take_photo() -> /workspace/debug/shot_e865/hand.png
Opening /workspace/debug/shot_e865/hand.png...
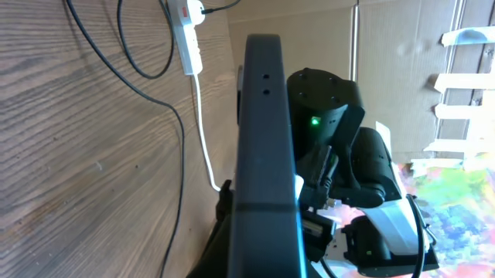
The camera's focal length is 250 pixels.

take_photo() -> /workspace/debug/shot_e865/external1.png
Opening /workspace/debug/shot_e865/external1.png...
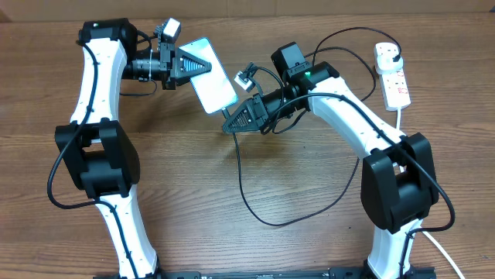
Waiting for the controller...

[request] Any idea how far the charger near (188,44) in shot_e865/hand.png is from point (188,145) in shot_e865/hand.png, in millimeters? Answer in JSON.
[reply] {"value_mm": 219}
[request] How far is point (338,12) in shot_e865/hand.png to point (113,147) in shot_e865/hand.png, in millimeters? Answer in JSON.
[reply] {"value_mm": 818}
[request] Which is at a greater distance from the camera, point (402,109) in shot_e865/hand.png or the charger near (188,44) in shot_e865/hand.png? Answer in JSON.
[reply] {"value": "point (402,109) in shot_e865/hand.png"}
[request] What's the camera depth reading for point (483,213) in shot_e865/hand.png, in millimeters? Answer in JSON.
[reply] {"value_mm": 1026}
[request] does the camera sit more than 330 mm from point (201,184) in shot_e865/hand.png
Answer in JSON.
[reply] {"value": true}
